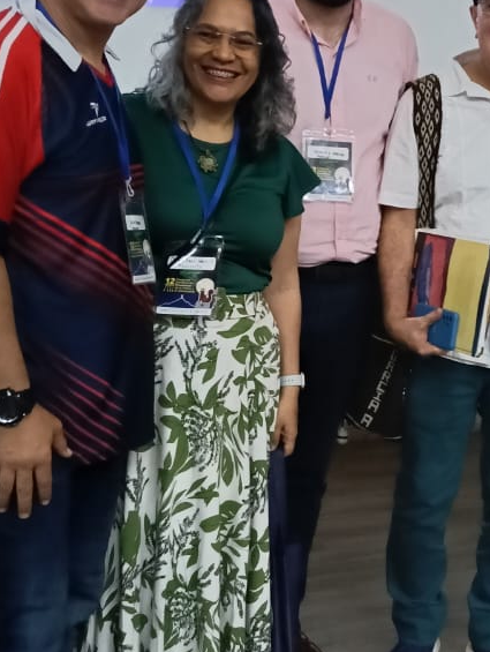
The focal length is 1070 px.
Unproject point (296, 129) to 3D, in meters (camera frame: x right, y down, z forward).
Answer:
(0.11, -0.40, 2.19)

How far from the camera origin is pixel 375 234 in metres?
2.24

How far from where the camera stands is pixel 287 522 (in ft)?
7.30

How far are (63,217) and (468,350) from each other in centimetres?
99

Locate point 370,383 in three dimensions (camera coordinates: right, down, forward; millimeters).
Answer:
(273, 124, 2311)

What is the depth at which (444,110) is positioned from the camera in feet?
6.95

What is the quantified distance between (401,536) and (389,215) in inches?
28.1

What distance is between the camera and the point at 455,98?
212 cm

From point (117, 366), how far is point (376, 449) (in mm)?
2841

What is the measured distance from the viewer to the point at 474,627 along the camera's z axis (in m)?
2.39

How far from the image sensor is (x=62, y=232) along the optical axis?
4.64 feet

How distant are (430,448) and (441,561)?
29 centimetres

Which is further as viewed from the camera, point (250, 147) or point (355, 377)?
point (355, 377)

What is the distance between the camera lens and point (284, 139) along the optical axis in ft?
6.30

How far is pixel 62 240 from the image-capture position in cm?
142

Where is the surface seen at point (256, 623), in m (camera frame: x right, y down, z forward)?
(0.02, 0.55, 2.03)

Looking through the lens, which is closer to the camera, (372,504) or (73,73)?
(73,73)

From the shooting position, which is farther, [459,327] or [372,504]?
[372,504]

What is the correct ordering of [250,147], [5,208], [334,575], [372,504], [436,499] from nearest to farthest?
[5,208]
[250,147]
[436,499]
[334,575]
[372,504]

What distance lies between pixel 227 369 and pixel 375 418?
0.55 meters

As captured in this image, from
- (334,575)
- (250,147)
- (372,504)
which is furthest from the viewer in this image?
(372,504)

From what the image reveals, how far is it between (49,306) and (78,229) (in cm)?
11

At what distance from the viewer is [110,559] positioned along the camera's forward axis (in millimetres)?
1940
